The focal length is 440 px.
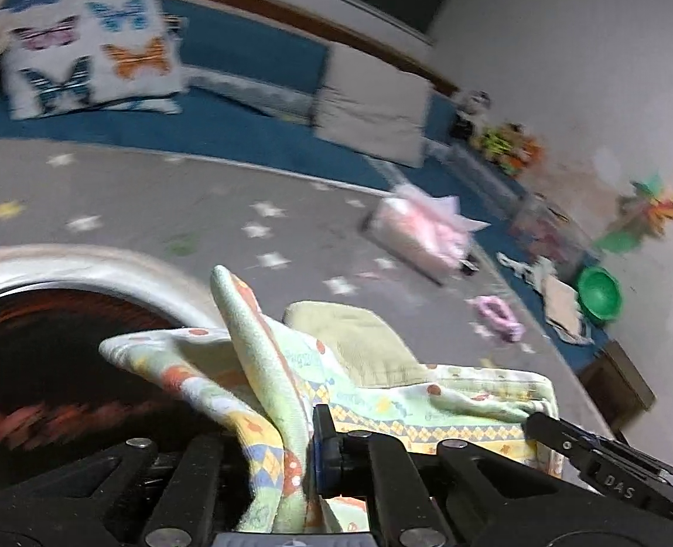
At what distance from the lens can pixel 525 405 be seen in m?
0.278

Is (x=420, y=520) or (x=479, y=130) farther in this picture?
(x=479, y=130)

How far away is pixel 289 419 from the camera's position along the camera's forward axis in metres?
0.123

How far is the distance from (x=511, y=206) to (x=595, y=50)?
1023 millimetres

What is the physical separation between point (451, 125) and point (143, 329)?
2.313 m

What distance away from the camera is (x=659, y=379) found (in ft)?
4.799

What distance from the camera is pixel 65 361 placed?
229 millimetres

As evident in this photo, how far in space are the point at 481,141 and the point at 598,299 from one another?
3.482 feet

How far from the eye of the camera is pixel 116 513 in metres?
0.059

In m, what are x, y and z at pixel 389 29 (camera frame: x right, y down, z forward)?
(0.368, -1.563, 2.461)

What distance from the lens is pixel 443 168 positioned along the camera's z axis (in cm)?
226.1

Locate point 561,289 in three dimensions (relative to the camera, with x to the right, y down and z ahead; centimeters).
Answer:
(88.1, 4.6, 154.1)

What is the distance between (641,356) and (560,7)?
1.895 meters

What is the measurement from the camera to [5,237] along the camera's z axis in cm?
26.8

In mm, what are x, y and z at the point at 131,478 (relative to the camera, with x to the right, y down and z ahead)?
(-40, 40, 71)

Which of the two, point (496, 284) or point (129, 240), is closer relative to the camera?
point (129, 240)

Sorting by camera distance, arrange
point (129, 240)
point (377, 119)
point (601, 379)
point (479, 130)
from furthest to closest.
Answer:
1. point (479, 130)
2. point (377, 119)
3. point (601, 379)
4. point (129, 240)

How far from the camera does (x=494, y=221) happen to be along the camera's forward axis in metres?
1.950

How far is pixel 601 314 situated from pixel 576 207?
0.546 meters

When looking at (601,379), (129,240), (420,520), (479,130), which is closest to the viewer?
(420,520)

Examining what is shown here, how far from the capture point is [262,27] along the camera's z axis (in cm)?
157.3

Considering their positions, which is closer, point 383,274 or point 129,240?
point 129,240

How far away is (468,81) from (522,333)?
236.0 centimetres
